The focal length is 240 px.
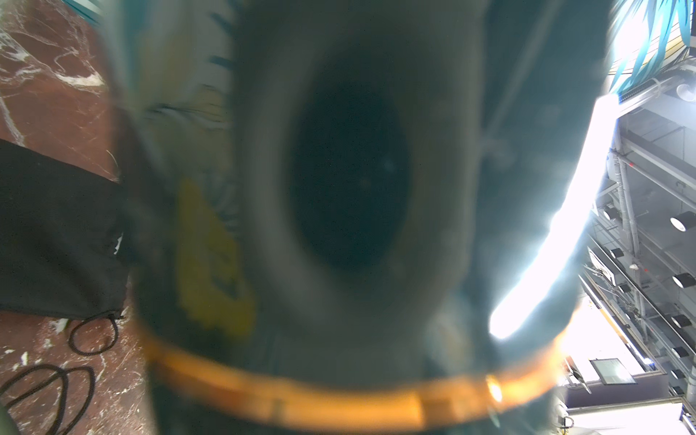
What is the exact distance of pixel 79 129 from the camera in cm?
38.8

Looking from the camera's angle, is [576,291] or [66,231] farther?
[66,231]

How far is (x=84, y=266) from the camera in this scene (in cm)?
29.0

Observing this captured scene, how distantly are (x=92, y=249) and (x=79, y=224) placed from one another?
3.7 cm

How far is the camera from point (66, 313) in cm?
27.4

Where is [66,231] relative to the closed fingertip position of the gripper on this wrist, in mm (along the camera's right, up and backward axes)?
(-341, 34, -199)

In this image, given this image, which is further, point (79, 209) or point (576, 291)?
point (79, 209)

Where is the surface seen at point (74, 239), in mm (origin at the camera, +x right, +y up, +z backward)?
(-333, -26, -297)

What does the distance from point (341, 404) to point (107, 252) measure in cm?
42.5

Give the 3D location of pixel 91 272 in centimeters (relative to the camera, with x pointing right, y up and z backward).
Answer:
(-30.8, -6.2, -29.3)

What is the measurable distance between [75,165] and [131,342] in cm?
25.8

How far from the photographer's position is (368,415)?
0.061 meters

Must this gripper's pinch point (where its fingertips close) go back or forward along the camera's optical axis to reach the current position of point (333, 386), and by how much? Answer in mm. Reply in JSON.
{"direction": "back", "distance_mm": 52}

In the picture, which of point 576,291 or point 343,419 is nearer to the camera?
point 343,419

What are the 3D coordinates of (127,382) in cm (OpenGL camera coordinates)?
(-27.6, -19.5, -30.6)

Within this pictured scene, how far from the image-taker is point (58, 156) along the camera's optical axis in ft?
1.157

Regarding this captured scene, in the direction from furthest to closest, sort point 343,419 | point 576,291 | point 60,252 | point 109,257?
point 109,257 → point 60,252 → point 576,291 → point 343,419

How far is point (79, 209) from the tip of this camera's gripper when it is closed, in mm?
425

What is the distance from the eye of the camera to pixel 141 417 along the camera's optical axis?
30.1 centimetres

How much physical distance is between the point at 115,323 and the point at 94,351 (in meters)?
0.032

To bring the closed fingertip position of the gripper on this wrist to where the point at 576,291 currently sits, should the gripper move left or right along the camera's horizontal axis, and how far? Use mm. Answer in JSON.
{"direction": "right", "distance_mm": 62}

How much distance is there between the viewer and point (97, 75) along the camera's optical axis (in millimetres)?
448

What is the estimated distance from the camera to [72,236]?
0.297 m

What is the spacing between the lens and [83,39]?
458mm

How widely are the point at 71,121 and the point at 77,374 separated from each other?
351mm

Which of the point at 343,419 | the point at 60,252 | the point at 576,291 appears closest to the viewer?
the point at 343,419
